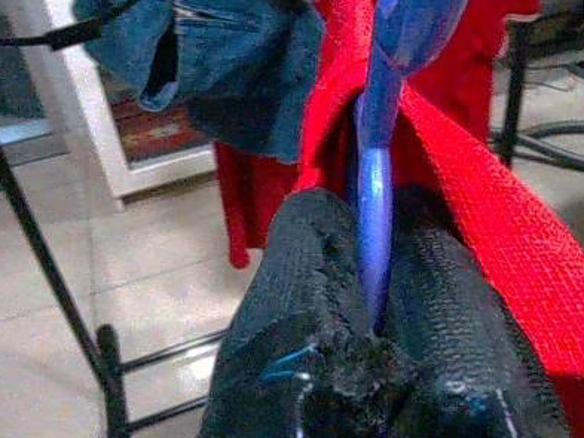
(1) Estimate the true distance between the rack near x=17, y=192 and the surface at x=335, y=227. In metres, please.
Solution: The distance is about 0.837 m.
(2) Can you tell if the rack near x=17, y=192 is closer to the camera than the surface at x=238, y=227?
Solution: Yes.
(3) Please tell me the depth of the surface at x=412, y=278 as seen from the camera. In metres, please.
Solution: Around 0.070 m.
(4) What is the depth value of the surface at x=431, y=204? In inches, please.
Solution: I'd say 3.2 in.
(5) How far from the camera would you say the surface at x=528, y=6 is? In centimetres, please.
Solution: Close to 81.6 cm.
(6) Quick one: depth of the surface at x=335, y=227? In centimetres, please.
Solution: That's 7.5 cm.
